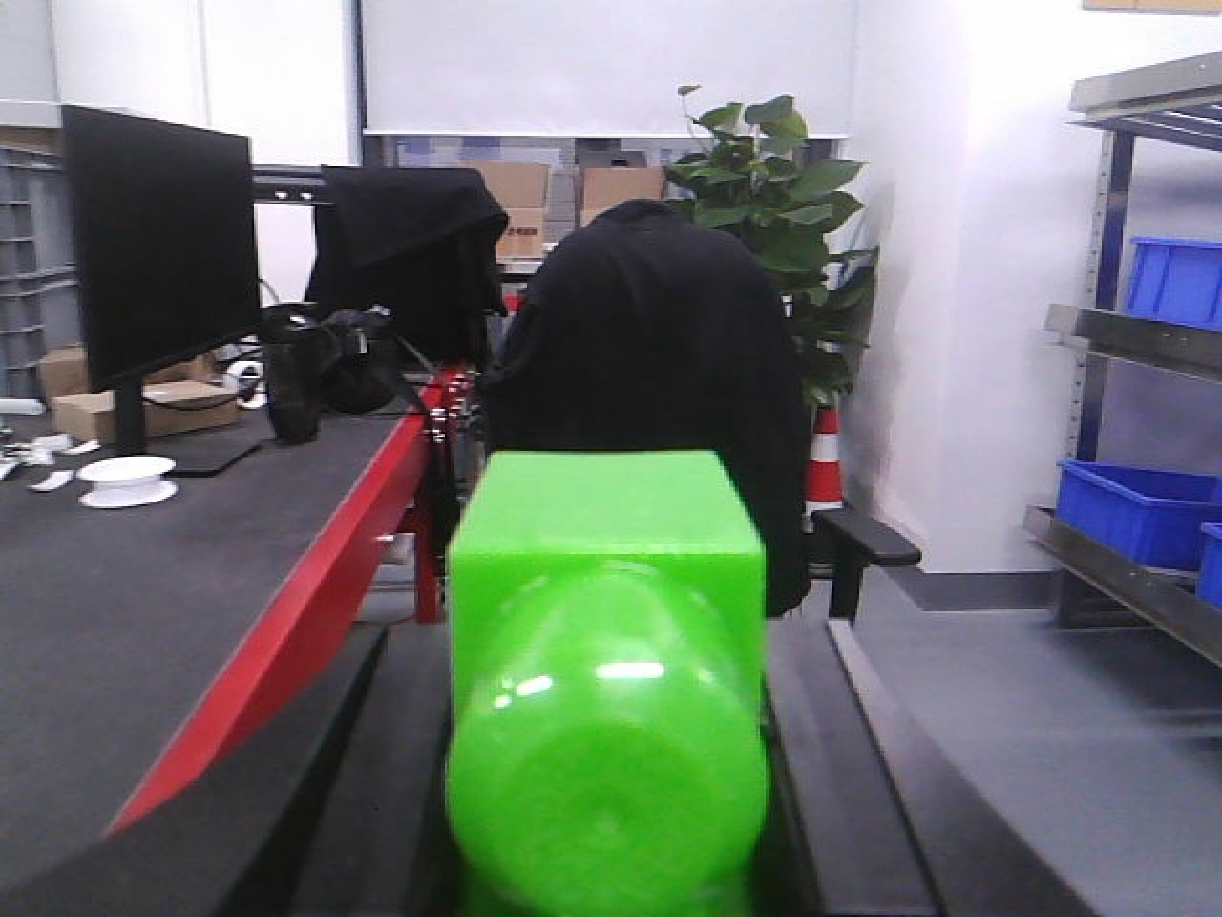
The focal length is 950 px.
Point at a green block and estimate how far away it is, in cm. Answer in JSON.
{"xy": [608, 772], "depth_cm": 7.6}
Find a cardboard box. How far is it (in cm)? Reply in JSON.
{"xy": [83, 415], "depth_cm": 143.2}
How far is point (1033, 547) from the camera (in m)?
2.579
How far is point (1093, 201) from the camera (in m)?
2.406
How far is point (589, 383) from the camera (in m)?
1.557
